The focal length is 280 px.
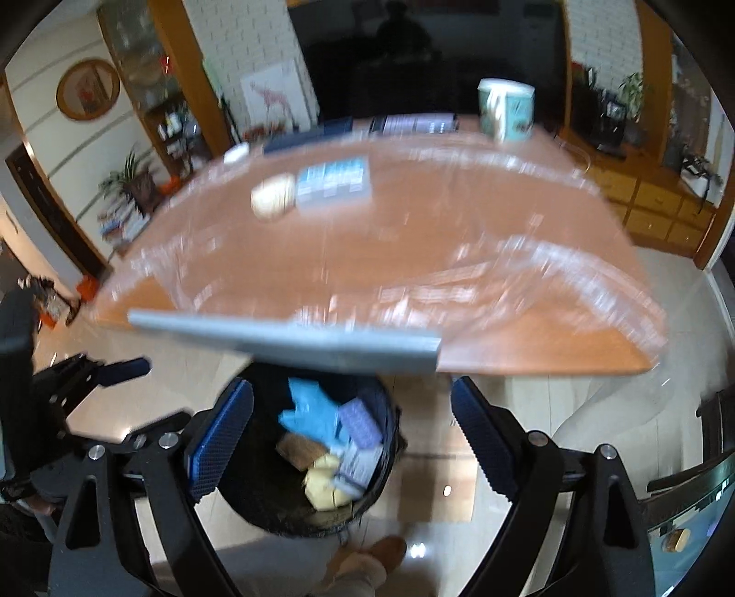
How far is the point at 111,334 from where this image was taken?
1.400 meters

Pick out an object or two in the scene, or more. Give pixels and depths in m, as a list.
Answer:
- teal-and-white ceramic mug (506, 110): 0.271 m

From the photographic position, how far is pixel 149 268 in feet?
0.980

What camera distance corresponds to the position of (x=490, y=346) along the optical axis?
0.512ft

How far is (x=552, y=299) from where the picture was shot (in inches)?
6.19

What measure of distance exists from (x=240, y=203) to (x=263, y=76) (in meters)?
1.625

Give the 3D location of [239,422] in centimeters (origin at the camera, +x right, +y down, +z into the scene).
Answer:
(-4.2, 4.2, 9.3)

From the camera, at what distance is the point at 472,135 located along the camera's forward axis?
1.085 ft

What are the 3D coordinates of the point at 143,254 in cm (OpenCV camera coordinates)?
(-31.6, -8.2, 33.3)

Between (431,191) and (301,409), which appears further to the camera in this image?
(301,409)

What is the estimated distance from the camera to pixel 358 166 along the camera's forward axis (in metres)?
0.268

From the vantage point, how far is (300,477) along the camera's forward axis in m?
0.372

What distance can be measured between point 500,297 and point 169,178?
231.3 centimetres

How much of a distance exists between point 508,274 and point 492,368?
70mm

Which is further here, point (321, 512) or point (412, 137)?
point (412, 137)

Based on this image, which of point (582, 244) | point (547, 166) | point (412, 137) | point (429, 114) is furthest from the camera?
point (429, 114)

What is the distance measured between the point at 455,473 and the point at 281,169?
558mm

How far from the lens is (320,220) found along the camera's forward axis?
0.263 m
